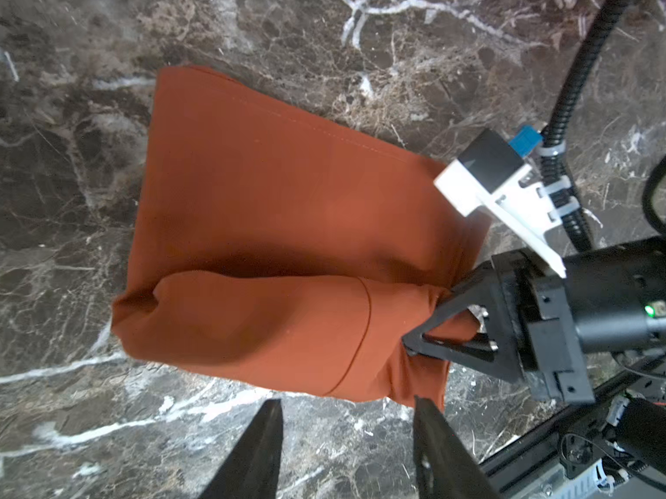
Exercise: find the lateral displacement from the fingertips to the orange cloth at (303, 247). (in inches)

Left by 1.2 inches.

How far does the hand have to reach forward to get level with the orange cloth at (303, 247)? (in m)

Approx. 0.119 meters.

